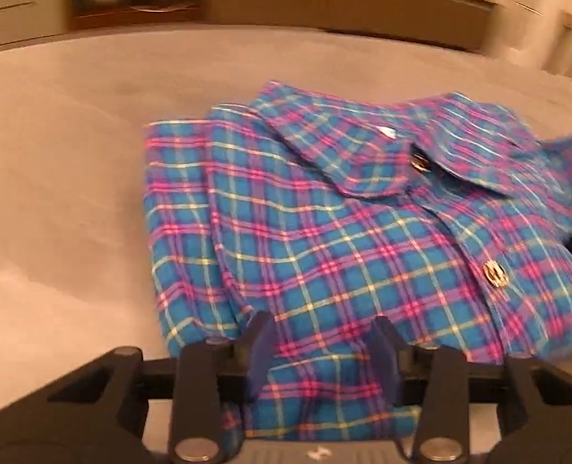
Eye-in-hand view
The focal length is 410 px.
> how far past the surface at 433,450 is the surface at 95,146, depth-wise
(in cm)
Something like 20.6 cm.
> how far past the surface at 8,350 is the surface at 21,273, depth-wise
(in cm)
Something like 3.0 cm.
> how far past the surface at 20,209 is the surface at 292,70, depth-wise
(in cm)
Something like 16.5 cm.
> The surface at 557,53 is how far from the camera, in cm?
I'd say 153.8 cm.
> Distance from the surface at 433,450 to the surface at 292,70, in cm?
Somewhere around 37.6 cm.
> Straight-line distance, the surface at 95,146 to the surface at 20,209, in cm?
Roughly 7.2 cm in a straight line.
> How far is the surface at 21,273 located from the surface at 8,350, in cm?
About 4.6 cm.
